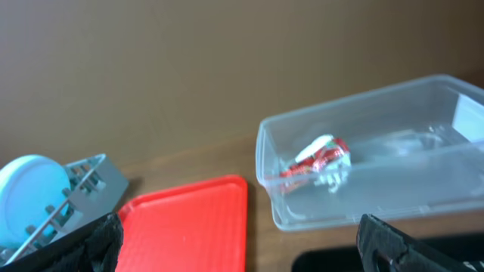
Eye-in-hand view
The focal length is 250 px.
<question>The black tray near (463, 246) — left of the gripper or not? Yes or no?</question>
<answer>No.</answer>
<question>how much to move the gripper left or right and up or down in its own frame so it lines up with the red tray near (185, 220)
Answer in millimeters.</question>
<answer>104 mm to the left; 269 mm down.</answer>
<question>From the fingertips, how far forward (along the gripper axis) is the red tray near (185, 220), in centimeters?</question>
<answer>28.3 cm.</answer>
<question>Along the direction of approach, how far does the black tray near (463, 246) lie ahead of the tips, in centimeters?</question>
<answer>11.6 cm.</answer>
